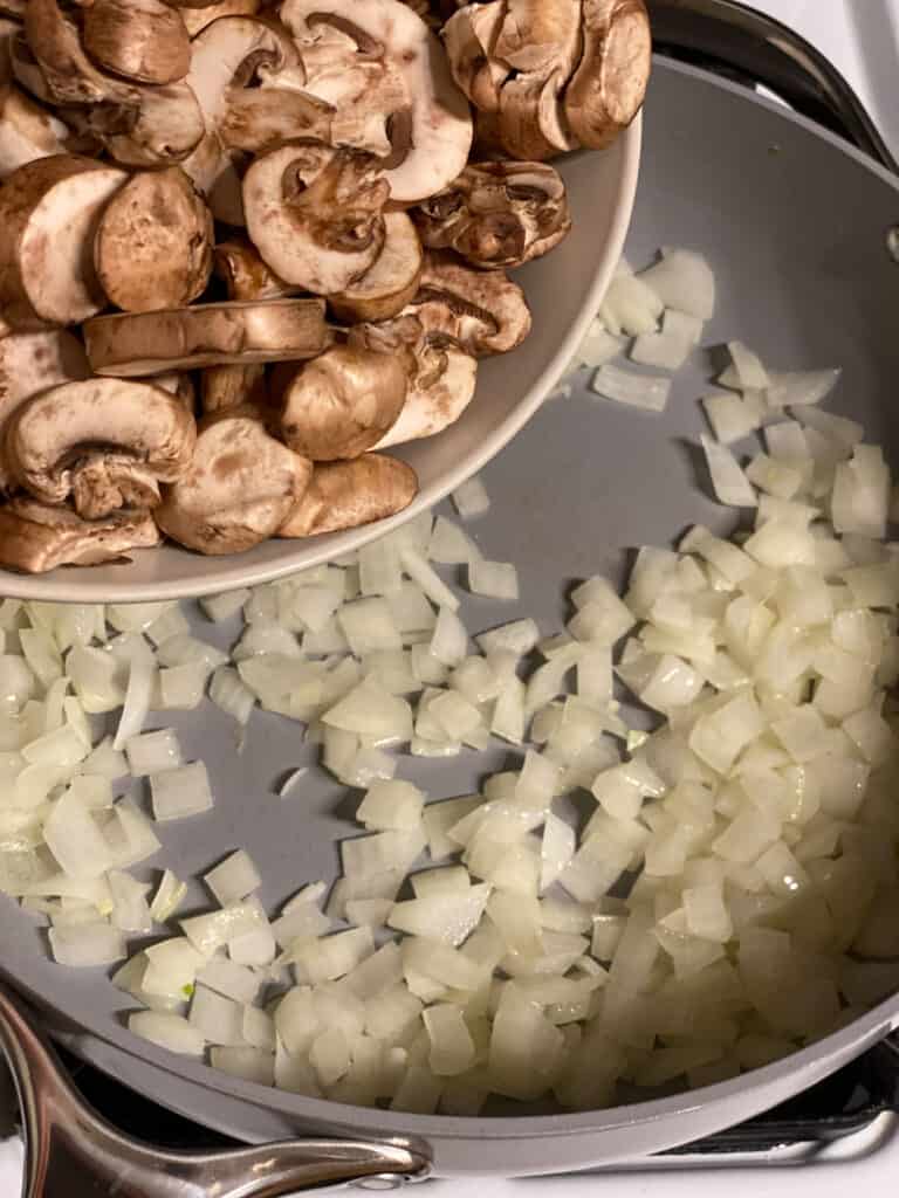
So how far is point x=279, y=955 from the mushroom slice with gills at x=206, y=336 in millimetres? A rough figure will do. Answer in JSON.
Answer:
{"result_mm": 163}
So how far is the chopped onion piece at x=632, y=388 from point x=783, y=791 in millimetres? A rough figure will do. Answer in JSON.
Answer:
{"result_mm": 114}
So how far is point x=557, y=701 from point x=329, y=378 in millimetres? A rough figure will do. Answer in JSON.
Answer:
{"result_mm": 141}
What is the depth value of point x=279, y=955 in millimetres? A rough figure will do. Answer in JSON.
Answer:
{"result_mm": 473}
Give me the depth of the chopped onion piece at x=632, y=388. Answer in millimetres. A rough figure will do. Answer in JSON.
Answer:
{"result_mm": 531}
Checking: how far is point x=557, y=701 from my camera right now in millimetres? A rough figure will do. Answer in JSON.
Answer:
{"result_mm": 500}
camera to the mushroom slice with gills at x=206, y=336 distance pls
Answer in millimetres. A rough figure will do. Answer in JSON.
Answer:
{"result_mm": 370}
